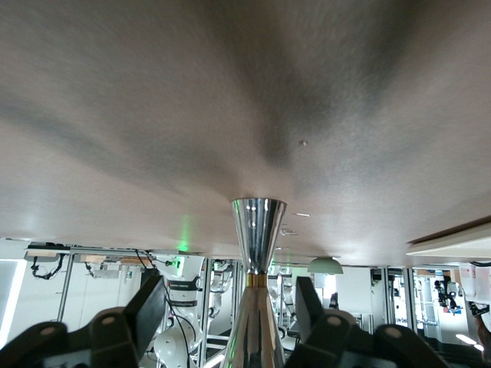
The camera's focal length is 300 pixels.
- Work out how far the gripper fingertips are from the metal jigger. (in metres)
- From the end effector fingertips to the metal jigger it is 0.034 m.
